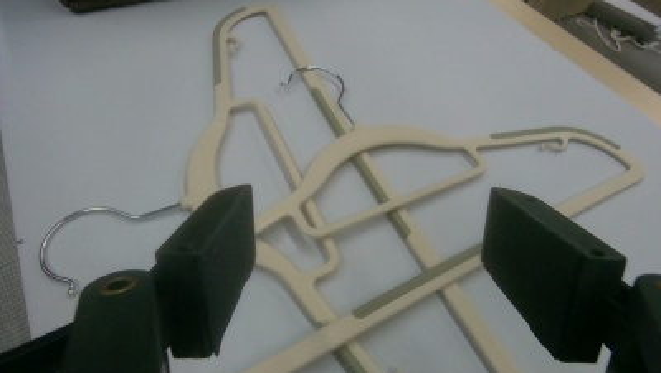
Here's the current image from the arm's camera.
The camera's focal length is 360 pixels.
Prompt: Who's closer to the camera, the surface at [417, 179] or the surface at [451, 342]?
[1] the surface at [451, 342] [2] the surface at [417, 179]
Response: 1

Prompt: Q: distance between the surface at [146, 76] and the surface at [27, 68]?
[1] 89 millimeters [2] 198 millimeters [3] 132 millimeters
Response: 1

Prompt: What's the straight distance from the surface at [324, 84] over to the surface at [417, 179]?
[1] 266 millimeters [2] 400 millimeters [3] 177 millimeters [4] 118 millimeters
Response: 4

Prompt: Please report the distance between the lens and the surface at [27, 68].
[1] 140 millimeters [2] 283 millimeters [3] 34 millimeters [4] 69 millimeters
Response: 2

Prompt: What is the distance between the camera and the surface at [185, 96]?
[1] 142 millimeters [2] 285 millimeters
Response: 2

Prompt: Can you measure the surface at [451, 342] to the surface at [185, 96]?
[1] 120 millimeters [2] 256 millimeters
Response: 2

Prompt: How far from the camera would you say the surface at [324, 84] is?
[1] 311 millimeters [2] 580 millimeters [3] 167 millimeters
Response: 1

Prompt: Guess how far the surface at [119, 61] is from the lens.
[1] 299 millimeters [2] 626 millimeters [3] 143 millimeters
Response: 1

